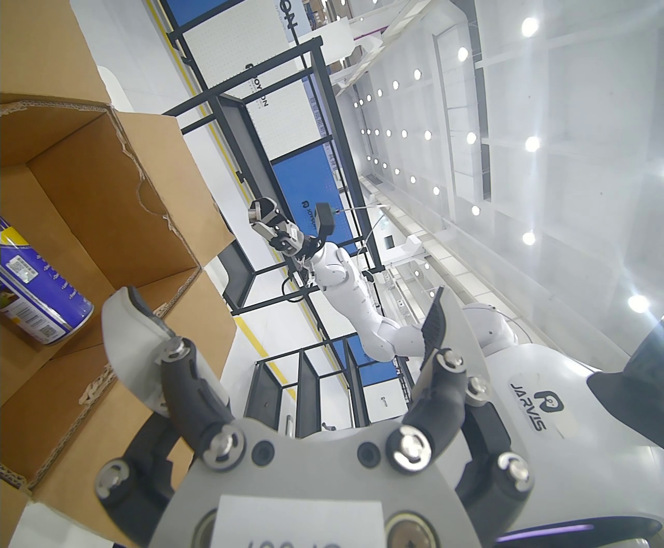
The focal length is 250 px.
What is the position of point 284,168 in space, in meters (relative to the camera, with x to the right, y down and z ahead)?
(-0.388, -1.264, 2.851)

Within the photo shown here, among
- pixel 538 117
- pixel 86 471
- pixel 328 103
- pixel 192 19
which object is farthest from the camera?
pixel 538 117

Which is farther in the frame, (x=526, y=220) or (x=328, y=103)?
(x=526, y=220)

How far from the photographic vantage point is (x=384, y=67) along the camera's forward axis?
18.870 feet

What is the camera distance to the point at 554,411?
306mm

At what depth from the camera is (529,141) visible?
11.166ft

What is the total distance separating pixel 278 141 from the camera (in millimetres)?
2732

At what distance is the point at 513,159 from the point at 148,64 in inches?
192.06

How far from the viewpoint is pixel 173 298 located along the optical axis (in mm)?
303

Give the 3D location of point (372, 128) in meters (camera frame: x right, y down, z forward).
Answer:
(1.440, -3.915, 6.380)

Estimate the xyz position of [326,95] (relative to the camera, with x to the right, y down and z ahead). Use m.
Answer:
(0.027, -0.547, 0.725)

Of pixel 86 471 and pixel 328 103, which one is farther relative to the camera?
pixel 328 103

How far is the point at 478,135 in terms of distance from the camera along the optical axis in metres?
4.351

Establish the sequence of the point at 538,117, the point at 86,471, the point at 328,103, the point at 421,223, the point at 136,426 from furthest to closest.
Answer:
the point at 421,223
the point at 538,117
the point at 328,103
the point at 136,426
the point at 86,471

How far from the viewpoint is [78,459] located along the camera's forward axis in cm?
14.7

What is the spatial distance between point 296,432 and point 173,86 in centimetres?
281.8

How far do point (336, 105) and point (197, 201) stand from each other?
0.574 metres

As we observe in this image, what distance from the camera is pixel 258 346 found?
6.884 ft

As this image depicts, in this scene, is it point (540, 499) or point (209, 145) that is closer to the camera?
point (540, 499)

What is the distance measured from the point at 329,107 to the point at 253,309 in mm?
843

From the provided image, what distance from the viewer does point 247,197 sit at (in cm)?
296.4

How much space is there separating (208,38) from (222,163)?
1.130 meters

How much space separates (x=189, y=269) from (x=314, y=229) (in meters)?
2.905
